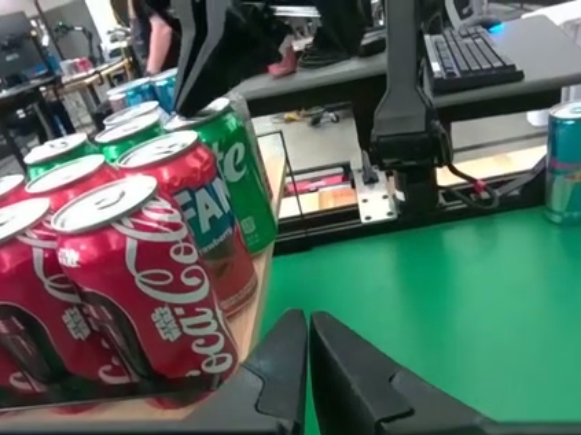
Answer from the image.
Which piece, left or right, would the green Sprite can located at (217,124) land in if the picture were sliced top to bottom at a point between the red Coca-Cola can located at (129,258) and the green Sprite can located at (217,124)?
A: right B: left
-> A: right
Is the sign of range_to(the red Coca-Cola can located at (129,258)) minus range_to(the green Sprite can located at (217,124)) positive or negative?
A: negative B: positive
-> A: negative
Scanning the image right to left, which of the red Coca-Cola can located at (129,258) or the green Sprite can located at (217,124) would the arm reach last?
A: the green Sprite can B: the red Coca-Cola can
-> B: the red Coca-Cola can
